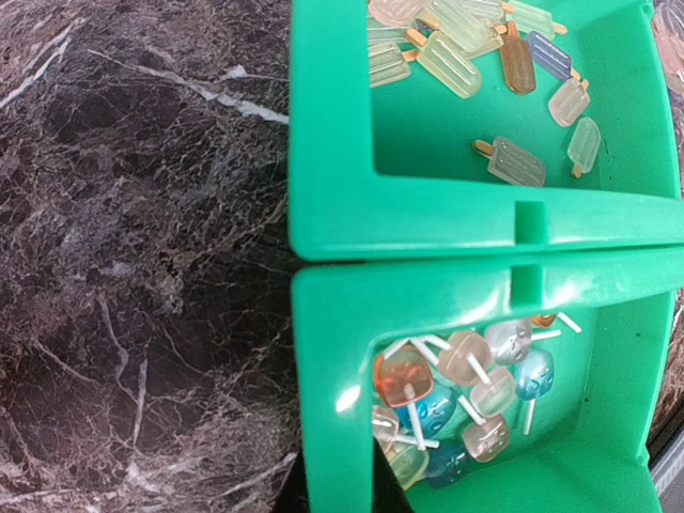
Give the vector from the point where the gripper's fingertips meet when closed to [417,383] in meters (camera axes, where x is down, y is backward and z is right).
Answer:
(-0.009, -0.033, 0.028)

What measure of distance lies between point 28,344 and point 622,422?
0.287 metres

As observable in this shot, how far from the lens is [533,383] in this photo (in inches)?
5.45

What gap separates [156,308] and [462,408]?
0.134 meters

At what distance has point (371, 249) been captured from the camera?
1.85 inches

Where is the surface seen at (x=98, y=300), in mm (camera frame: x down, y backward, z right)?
(18, -135, -101)

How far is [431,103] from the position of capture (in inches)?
4.99

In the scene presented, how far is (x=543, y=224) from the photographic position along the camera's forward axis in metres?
0.051

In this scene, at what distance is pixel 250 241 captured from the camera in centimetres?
14.9

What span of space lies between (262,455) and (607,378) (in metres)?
0.172

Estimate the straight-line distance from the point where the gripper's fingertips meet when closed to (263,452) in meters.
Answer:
0.077

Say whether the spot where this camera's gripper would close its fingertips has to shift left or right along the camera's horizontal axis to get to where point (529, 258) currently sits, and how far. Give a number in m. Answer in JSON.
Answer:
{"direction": "right", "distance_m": 0.029}

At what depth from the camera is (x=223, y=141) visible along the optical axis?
0.145 metres

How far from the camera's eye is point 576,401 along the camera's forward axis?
0.151 meters

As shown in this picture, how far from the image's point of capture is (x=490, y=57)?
0.421ft

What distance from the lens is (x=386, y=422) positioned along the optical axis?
5.00 inches

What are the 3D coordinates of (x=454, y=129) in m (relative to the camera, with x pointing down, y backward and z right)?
(-0.049, -0.130, 0.047)

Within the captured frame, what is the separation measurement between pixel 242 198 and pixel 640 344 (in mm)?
191

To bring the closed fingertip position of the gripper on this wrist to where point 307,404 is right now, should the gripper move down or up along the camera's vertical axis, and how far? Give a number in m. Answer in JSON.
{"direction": "up", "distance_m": 0.033}

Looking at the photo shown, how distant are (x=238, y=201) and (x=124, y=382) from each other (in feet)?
0.312

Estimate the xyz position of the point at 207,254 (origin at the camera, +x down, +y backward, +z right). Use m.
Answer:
(-0.001, -0.145, -0.051)

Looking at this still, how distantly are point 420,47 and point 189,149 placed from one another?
102 mm
